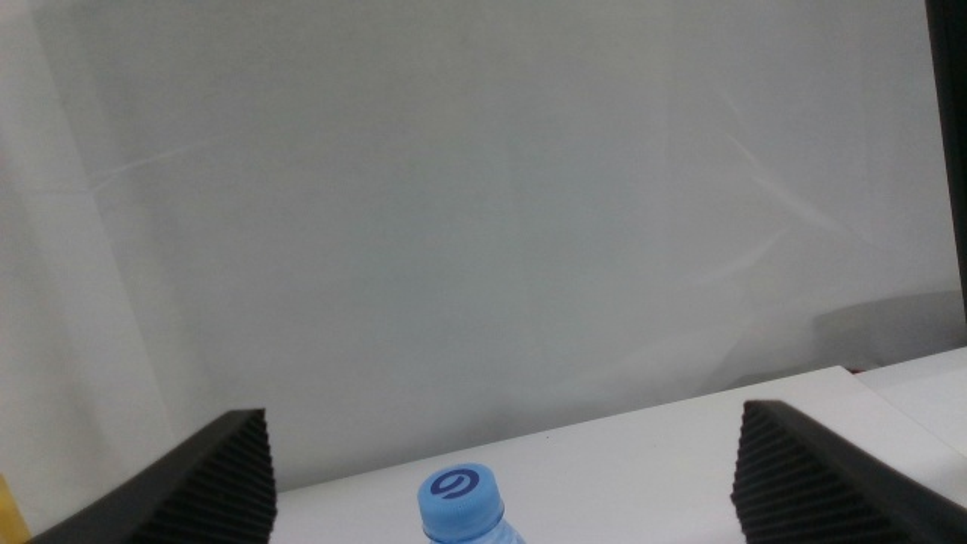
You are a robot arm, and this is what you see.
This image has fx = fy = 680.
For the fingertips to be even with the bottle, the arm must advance 4.6 in.
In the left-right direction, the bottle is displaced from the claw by 0.5 in to the left.
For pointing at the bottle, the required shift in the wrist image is down.
